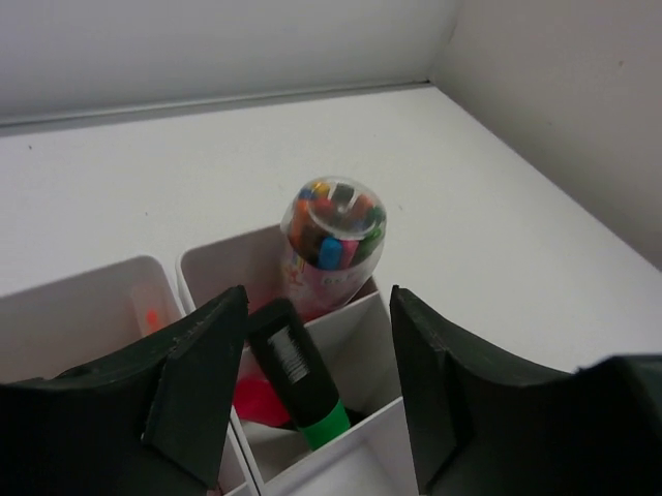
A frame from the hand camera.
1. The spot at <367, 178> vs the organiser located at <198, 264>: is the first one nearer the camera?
Nope
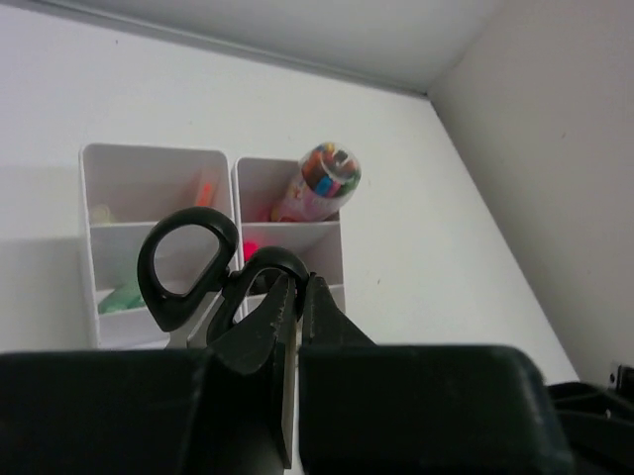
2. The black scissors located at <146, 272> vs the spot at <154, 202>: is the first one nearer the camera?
Yep
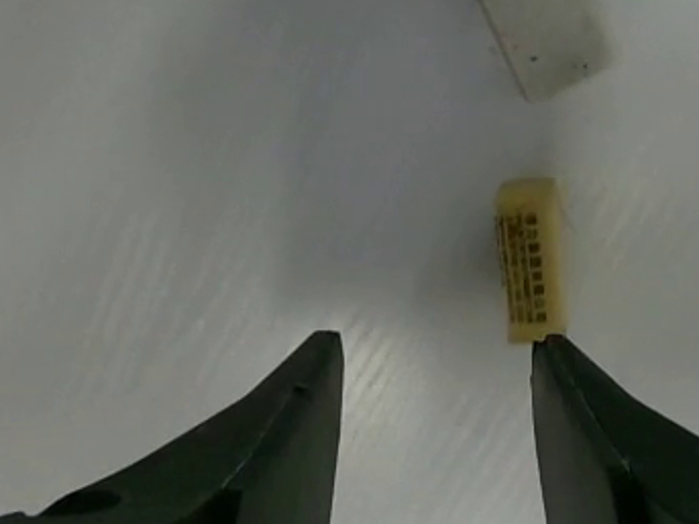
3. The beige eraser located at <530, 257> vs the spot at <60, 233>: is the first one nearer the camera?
Yep
